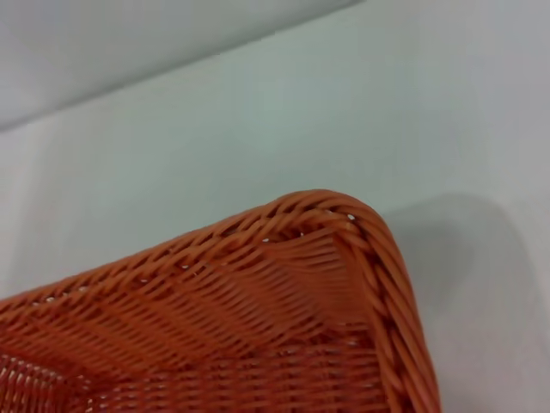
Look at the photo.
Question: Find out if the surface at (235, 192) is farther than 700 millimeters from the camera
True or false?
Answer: false

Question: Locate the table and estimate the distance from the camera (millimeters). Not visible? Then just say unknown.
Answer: (258, 129), 451 millimeters

